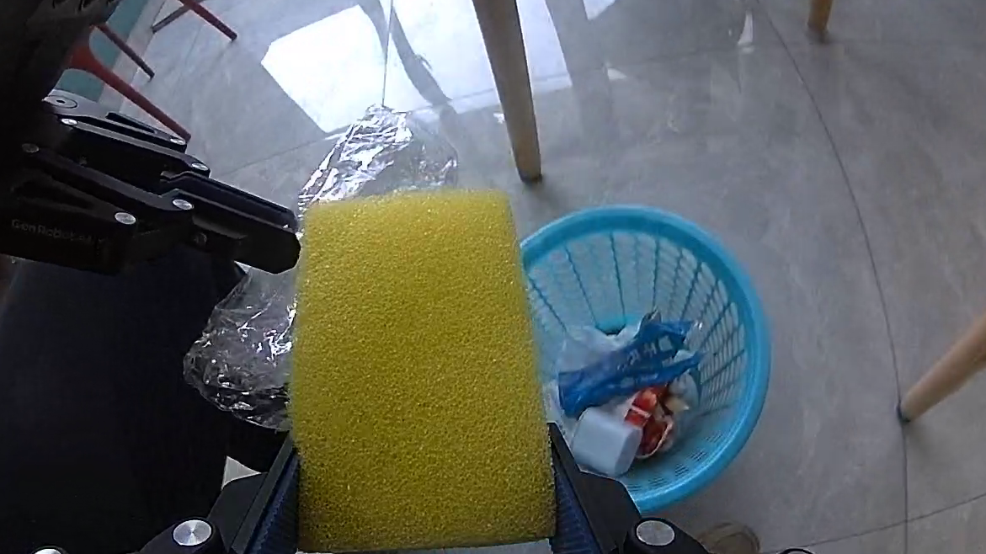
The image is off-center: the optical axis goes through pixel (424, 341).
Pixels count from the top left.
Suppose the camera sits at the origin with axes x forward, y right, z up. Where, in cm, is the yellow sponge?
10.3, -0.1, -2.3
